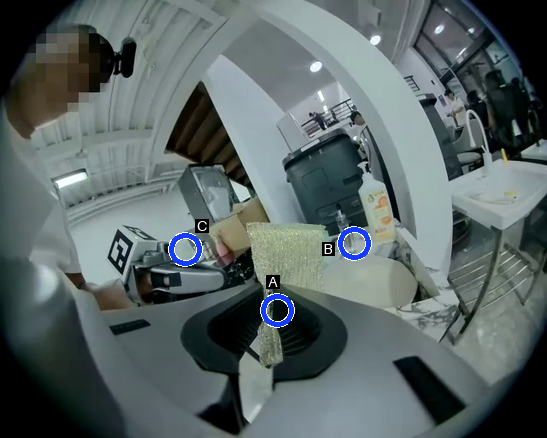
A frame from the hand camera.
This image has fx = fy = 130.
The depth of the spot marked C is 264.4 cm.
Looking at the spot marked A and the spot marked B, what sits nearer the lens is the spot marked A.
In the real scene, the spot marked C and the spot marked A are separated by 330.3 cm, point to point.
